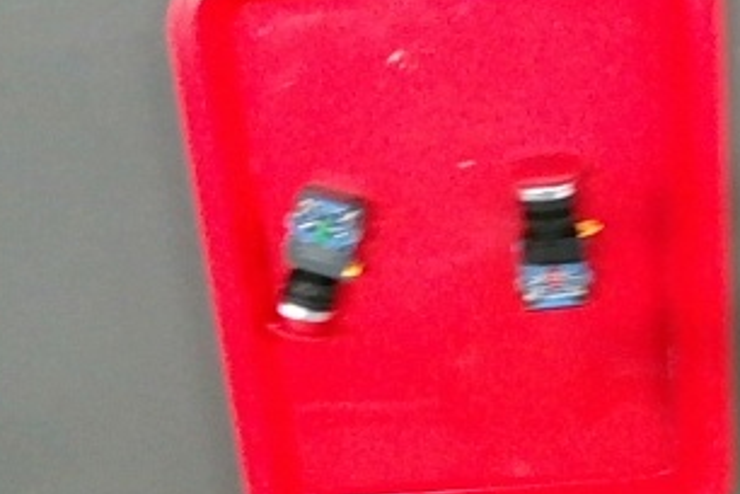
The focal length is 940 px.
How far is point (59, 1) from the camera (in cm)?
47.5
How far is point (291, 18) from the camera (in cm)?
47.5
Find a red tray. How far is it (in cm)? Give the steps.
Location: (441, 39)
Edge pixels: (209, 268), (729, 219)
Span in the image = sqrt((729 - 209)^2 + (268 - 219)^2) = 522 px
True span: about 26.8 cm
Depth = focal length * true span / span in the image = 940 * 26.8 / 522 = 48.3 cm
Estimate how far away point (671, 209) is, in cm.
49.4
